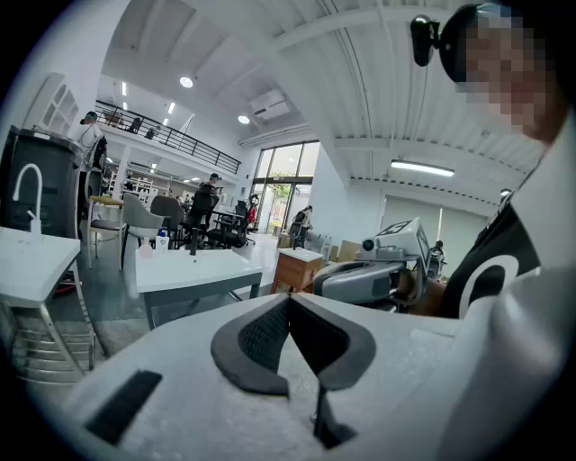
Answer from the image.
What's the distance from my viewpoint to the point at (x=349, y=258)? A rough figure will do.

3.8 m.

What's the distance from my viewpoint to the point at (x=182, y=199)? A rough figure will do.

5.4 m.

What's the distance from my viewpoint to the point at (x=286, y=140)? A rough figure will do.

5.7 m.

